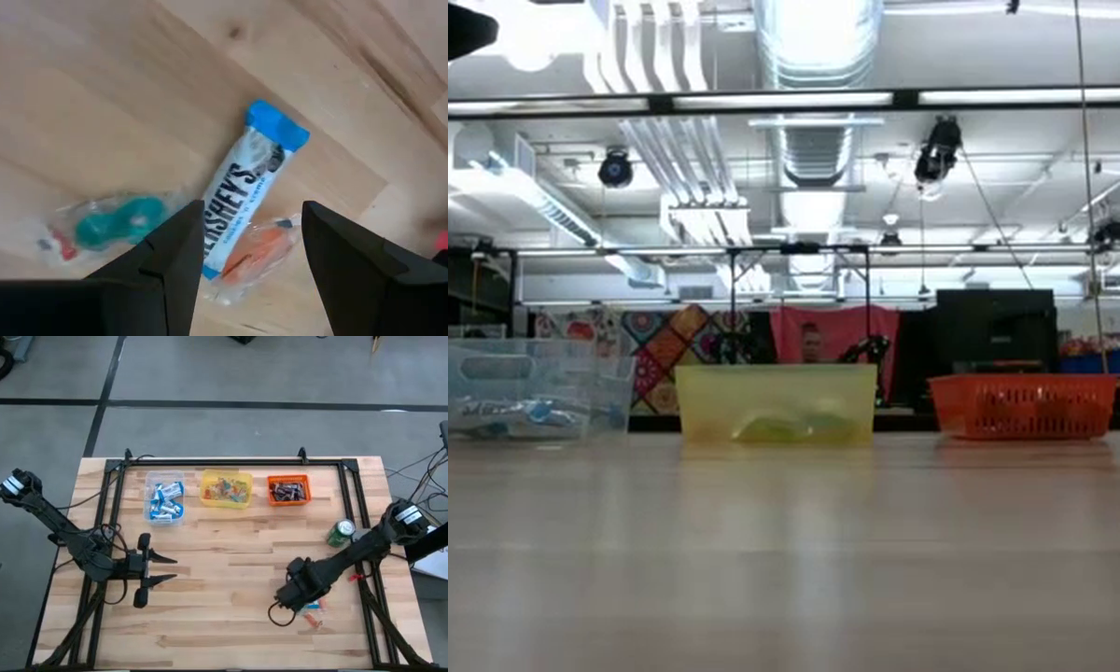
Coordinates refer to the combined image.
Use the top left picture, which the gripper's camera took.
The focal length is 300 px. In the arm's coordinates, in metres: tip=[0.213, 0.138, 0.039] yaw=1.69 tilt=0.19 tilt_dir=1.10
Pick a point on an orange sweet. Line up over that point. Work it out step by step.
Orange sweet: at (256, 254)
Where the gripper would land: (243, 173)
Gap right in the image ≈ 0.012 m
Gap up in the image ≈ -0.061 m
Image right, in the arm's axes = (cos(yaw), sin(yaw)) = (cos(1.69), sin(1.69)) = (-0.119, 0.993)
Image up, in the arm's axes = (-sin(yaw), cos(yaw)) = (-0.993, -0.119)
Move = gap right × image right + gap up × image up = 0.012 × (-0.119, 0.993) + (-0.061) × (-0.993, -0.119) = (0.059, 0.019) m
Target = tip + move = (0.213, 0.138) + (0.059, 0.019) = (0.272, 0.157) m
Length of the move = √(0.059² + 0.019²) = 0.062 m
Already lined up (within 0.02 m)? 0.062 ≥ 0.02, so no
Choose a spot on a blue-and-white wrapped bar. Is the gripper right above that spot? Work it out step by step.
Blue-and-white wrapped bar: at (239, 202)
Where the gripper would land: (243, 173)
Gap right in the image ≈ -0.002 m
Gap up in the image ≈ -0.015 m
Image right, in the arm's axes = (cos(yaw), sin(yaw)) = (cos(1.69), sin(1.69)) = (-0.119, 0.993)
Image up, in the arm's axes = (-sin(yaw), cos(yaw)) = (-0.993, -0.119)
Move = gap right × image right + gap up × image up = -0.002 × (-0.119, 0.993) + (-0.015) × (-0.993, -0.119) = (0.015, 0.000) m
Target = tip + move = (0.213, 0.138) + (0.015, 0.000) = (0.228, 0.138) m
Length of the move = √(0.015² + 0.000²) = 0.015 m
Lined up (within 0.02 m)? 0.015 < 0.02, so yes
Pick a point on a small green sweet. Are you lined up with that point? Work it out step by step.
Small green sweet: at (113, 224)
Where the gripper would land: (243, 173)
Gap right in the image ≈ -0.063 m
Gap up in the image ≈ -0.026 m
Image right, in the arm's axes = (cos(yaw), sin(yaw)) = (cos(1.69), sin(1.69)) = (-0.119, 0.993)
Image up, in the arm's axes = (-sin(yaw), cos(yaw)) = (-0.993, -0.119)
Move = gap right × image right + gap up × image up = -0.063 × (-0.119, 0.993) + (-0.026) × (-0.993, -0.119) = (0.033, -0.059) m
Target = tip + move = (0.213, 0.138) + (0.033, -0.059) = (0.246, 0.079) m
Length of the move = √(0.033² + (-0.059)²) = 0.068 m
Lined up (within 0.02 m)? 0.068 ≥ 0.02, so no
